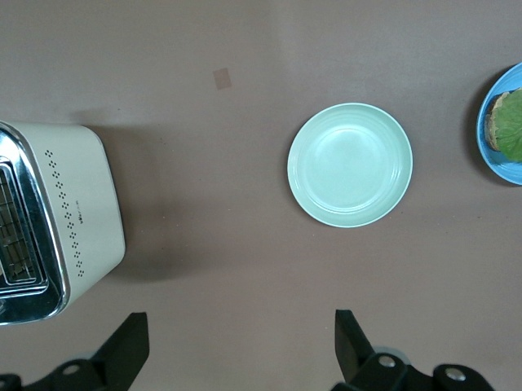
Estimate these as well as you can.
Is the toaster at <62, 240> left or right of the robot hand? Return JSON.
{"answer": "left"}
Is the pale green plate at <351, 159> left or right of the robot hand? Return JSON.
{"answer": "right"}
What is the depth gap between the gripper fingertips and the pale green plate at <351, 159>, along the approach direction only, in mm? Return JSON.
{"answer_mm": 364}
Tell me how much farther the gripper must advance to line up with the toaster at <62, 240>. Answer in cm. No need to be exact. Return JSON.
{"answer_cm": 22}
